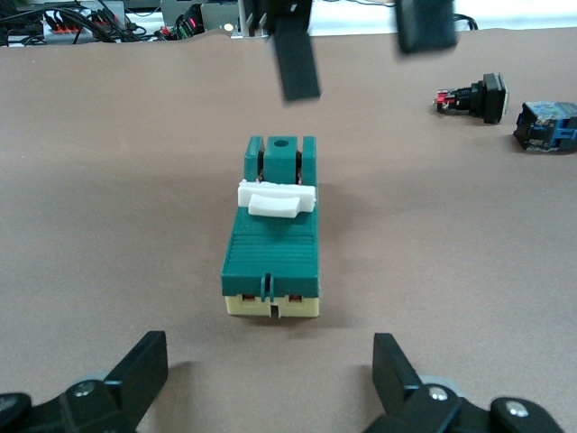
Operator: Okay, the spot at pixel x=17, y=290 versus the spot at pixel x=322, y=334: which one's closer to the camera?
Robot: The spot at pixel x=322, y=334, it seems.
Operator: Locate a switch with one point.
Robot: x=272, y=253
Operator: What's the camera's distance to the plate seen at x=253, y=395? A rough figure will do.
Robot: I'd need a view that shows the plate, and this one doesn't.
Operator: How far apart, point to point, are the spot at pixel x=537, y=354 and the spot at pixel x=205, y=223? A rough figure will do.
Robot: Somewhere around 19 centimeters.
